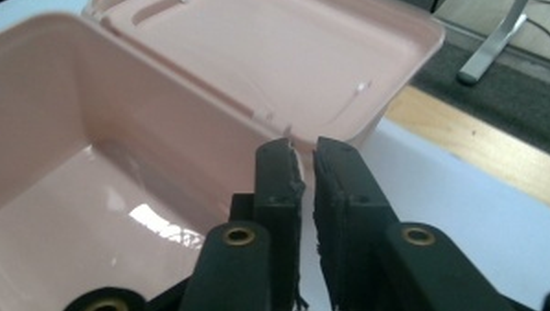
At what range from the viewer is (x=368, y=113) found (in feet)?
0.81

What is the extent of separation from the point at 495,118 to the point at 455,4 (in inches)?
25.28

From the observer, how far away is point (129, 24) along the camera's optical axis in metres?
0.29

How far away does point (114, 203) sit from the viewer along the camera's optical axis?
1.028ft

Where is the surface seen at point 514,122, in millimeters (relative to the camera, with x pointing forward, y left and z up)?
(1265, -756, 105)

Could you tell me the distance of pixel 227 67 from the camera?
28.5 centimetres

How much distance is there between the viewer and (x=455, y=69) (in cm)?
141.5

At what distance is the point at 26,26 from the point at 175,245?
17.8 centimetres

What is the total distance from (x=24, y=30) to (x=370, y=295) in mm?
273

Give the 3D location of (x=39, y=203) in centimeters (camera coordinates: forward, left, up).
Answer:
(31.2, 18.5, -3.8)

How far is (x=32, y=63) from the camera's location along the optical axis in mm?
269

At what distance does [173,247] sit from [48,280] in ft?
0.29

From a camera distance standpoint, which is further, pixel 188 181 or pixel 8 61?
pixel 188 181

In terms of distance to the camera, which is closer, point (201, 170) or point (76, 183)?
point (201, 170)

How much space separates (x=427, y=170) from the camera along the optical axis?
0.34 meters

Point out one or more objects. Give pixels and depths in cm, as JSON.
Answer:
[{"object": "white table", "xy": [469, 205], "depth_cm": 32.5}, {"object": "lid", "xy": [286, 30], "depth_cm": 31.7}]

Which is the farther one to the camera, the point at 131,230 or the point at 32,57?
the point at 131,230

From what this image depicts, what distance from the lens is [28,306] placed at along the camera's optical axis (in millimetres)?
266
